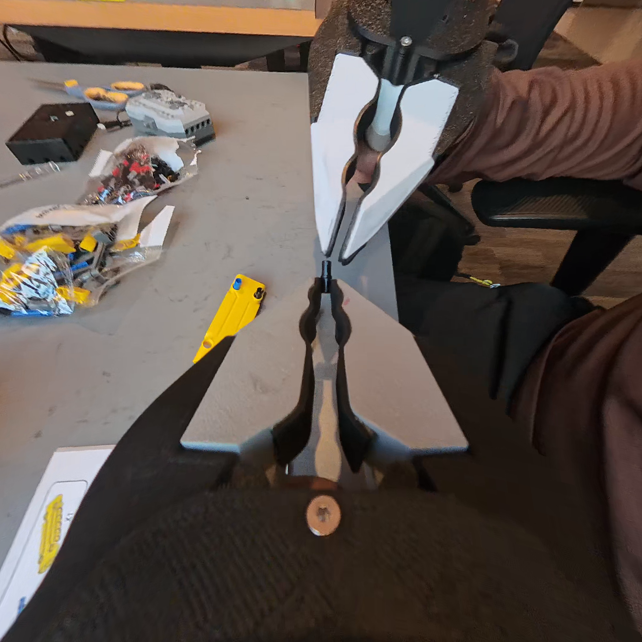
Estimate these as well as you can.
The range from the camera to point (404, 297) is fourteen inches.
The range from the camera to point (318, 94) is six inches.
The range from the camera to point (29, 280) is eight inches.
